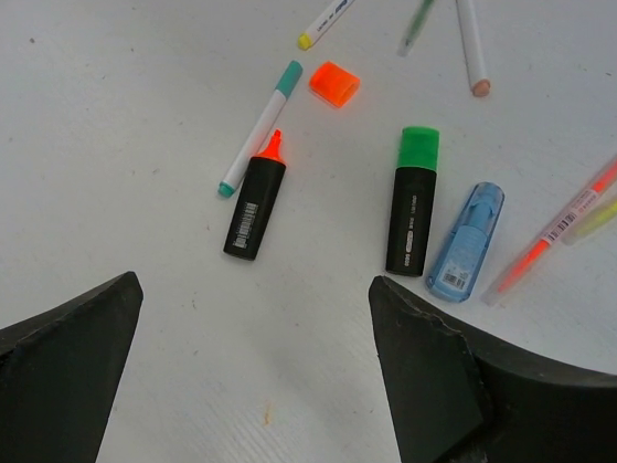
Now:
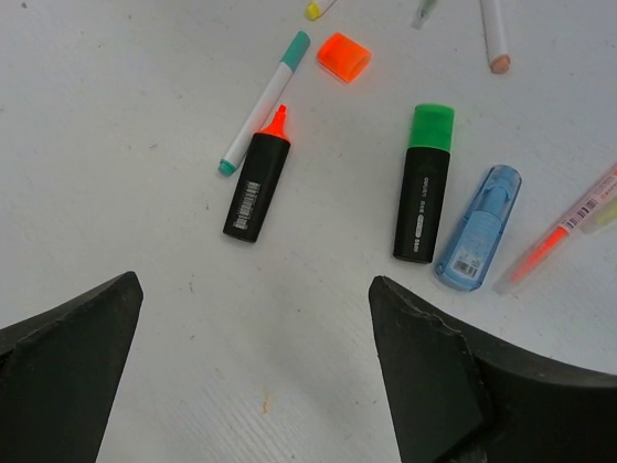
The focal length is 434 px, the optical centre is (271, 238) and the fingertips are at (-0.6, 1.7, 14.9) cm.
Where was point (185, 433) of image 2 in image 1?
[190, 446]
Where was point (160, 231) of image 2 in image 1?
[163, 251]
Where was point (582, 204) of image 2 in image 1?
[562, 218]
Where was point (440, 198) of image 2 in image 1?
[429, 214]
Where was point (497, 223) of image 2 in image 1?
[482, 237]
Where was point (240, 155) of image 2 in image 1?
[239, 178]
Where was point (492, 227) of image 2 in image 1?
[478, 240]
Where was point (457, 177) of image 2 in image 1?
[444, 194]
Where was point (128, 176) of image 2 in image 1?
[132, 199]
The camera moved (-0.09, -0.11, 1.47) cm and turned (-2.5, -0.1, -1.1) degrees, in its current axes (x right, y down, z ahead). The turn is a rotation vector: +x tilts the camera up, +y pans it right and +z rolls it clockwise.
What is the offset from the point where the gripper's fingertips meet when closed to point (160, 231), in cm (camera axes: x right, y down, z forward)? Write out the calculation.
In image 1: (163, 251)
Lens distortion: small
With the camera's turn undone = (163, 251) rotated by (2.5, 0.1, 1.1) degrees = (164, 230)
Parallax in x = 164 − 160 = 4 px, too small to triangulate
Estimated depth ≈ 30.6 cm
Right of the camera = (x − centre x) × depth ÷ focal length = (160 − 271) × 30.6 ÷ 434 = -7.8 cm
Down from the camera = (y − centre y) × depth ÷ focal length = (231 − 238) × 30.6 ÷ 434 = -0.5 cm
Offset = (right, down, depth) − fingertips = (-7.8, -0.5, 30.6) − (-0.6, 1.7, 14.9) = (-7.2, -2.2, 15.7) cm
Would the fingertips close on that exact spot? no
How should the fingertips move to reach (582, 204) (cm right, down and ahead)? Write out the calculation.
In image 1: (562, 218)
Lens distortion: small
With the camera's turn undone = (562, 218) rotated by (2.5, 0.1, 1.1) degrees = (564, 205)
Parallax in x = 564 − 582 = -18 px
Pixels from centre = 564 − 271 = 293 px
Depth = (focal length × move right − pixels from centre × move ahead) ÷ parallax = (434 × (-0.09) − 293 × 1.47) ÷ (-18) = (-39.06 − 430.71) ÷ (-18) = -469.77 ÷ (-18) = 26.1 cm
Right of the camera ≈ 19.0 cm
Down from the camera ≈ -2.1 cm
Offset = (right, down, depth) − fingertips = (19.0, -2.1, 26.1) − (-0.6, 1.7, 14.9) = (19.6, -3.8, 11.2) cm
Would the fingertips close on that exact spot? no
